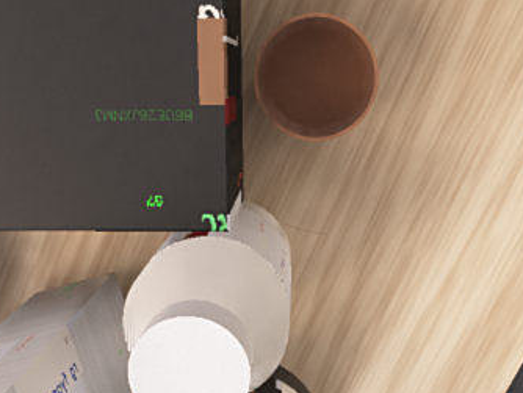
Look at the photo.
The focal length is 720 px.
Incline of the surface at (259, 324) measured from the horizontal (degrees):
63
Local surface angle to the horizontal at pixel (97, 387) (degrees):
90
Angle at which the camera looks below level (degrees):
80
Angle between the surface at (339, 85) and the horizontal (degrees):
0
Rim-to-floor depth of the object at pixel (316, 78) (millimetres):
27
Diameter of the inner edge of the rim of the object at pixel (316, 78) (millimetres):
39
